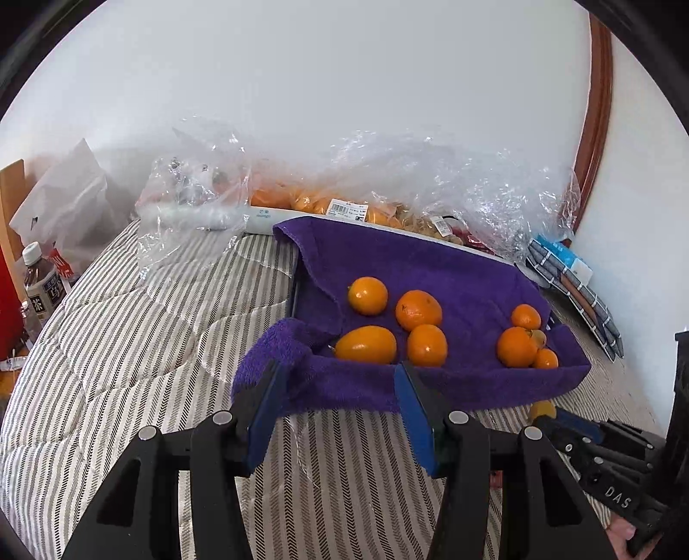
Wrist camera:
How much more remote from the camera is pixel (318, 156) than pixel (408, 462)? 249 mm
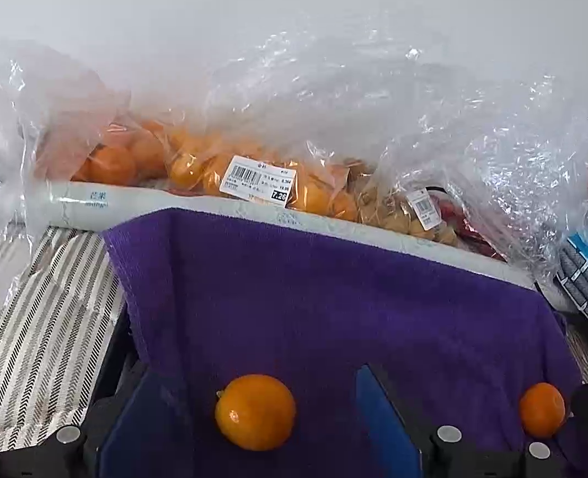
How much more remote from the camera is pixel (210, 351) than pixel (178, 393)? 33 mm
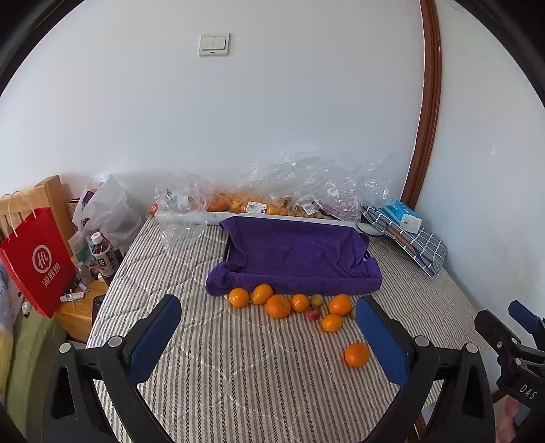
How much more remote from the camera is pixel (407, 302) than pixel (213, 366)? 131 mm
